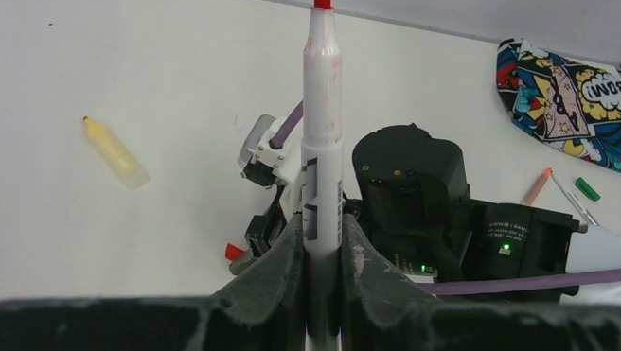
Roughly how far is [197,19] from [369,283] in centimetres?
58.4

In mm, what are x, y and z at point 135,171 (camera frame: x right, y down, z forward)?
(-185, -4, 442)

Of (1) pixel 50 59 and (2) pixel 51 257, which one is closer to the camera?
(2) pixel 51 257

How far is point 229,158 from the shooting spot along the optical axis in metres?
0.487

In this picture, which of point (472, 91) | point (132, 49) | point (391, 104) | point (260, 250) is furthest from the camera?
point (472, 91)

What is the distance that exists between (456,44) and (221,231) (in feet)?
1.757

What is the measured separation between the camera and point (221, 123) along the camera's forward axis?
0.509m

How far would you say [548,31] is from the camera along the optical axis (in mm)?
776

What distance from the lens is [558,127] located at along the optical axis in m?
0.627

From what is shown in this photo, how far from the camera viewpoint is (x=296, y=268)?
95mm

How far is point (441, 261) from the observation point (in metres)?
0.272

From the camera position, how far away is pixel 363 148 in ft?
0.892

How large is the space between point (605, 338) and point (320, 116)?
0.214 ft

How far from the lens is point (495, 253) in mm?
264

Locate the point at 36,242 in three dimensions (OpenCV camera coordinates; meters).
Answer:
(-0.256, 0.063, 0.393)

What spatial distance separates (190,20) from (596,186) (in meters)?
0.668

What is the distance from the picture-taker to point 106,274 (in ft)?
1.291

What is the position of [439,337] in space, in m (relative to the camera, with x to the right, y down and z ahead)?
(0.010, 0.013, 0.032)

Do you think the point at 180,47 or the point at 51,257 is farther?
the point at 180,47

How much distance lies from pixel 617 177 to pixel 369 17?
1.626 feet

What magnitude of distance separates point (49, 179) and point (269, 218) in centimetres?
25.6

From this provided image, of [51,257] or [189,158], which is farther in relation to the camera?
[189,158]

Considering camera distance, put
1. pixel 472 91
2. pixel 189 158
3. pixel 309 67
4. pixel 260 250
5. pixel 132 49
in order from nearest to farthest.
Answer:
pixel 309 67, pixel 260 250, pixel 189 158, pixel 132 49, pixel 472 91
